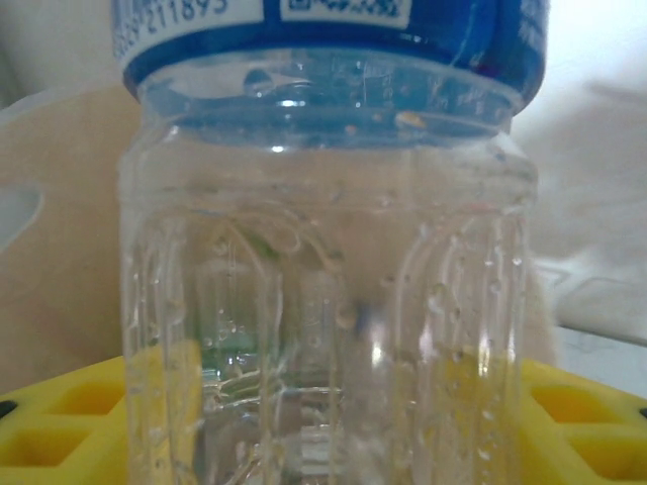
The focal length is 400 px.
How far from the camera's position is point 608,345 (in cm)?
53.7

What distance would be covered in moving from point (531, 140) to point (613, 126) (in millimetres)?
59

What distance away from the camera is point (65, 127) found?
19.3 cm

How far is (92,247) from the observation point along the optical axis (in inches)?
9.46

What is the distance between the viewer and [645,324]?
1.740ft

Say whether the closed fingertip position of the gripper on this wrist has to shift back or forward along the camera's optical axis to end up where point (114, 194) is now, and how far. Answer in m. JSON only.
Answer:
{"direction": "forward", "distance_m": 0.140}

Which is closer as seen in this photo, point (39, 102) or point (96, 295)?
point (39, 102)

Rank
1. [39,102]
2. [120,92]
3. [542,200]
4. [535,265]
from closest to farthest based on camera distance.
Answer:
[39,102], [120,92], [542,200], [535,265]

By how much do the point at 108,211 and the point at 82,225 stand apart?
1.7cm

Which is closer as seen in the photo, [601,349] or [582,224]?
[582,224]

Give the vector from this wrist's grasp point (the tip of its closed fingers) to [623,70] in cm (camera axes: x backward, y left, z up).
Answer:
(-18.2, -21.2, 15.0)

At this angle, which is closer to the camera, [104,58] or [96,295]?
[96,295]

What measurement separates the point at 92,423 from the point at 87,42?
14.57 inches

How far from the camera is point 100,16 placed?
31.0 centimetres

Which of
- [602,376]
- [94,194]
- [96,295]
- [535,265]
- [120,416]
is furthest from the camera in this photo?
[602,376]

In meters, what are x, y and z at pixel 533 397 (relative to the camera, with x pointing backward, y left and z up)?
(-0.068, -0.036, -0.027)

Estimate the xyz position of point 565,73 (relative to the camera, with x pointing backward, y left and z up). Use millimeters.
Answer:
(-284, -177, 122)

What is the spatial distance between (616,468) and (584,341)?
0.585 m

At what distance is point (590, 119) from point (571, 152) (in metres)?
0.032

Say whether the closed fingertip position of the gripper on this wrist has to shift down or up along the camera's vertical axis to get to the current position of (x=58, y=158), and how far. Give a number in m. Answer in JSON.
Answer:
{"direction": "up", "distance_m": 0.071}

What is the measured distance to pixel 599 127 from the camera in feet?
1.029

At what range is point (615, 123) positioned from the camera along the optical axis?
1.013ft

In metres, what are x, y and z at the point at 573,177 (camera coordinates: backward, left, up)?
(-0.356, -0.228, 0.058)

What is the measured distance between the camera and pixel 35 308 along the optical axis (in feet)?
0.680

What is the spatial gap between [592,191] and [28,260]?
43.7cm

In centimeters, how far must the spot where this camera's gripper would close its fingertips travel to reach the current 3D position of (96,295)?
22.0

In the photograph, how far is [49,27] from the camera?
32.4cm
